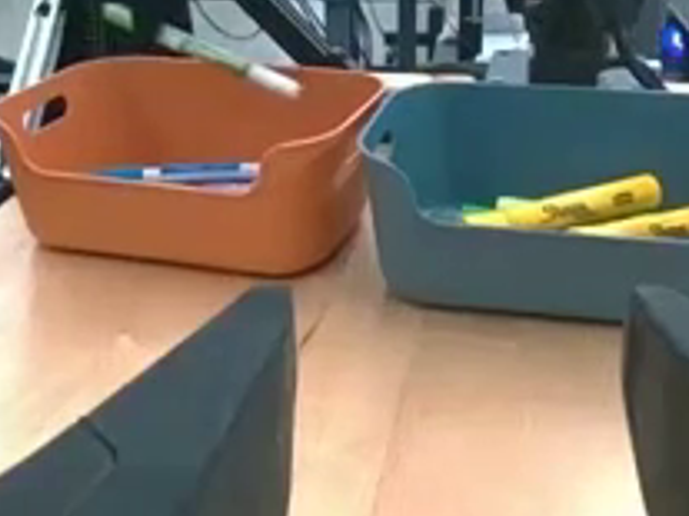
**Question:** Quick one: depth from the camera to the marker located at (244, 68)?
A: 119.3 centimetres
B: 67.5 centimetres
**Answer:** B

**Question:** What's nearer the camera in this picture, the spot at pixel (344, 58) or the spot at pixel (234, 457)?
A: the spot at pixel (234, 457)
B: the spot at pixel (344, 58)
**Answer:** A

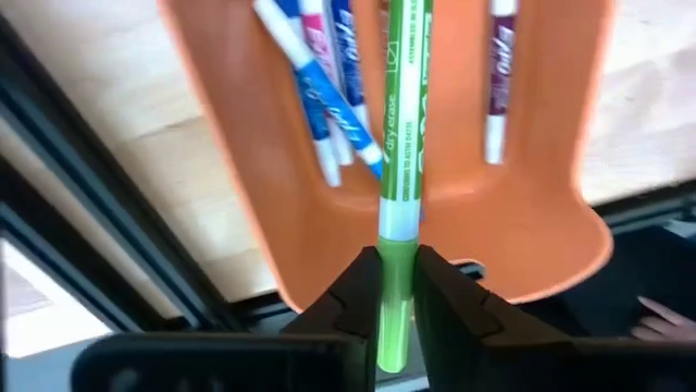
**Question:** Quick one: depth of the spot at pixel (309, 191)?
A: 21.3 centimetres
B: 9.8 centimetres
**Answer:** A

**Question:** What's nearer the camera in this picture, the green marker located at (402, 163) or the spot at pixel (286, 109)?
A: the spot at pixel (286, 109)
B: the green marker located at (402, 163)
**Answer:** B

